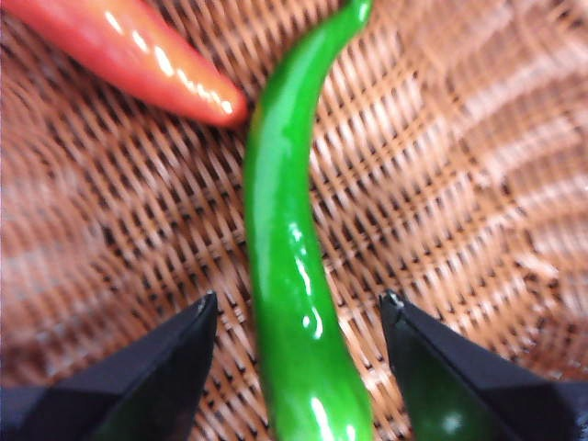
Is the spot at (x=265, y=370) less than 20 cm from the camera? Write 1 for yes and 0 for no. 1
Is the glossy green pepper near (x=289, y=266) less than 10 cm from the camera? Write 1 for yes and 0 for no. 0
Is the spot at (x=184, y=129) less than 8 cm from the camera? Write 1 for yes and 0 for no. 0
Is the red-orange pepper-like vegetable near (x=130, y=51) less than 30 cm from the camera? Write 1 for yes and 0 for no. 1
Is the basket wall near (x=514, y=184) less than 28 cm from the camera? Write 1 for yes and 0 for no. 1
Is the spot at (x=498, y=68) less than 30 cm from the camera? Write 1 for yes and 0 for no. 1
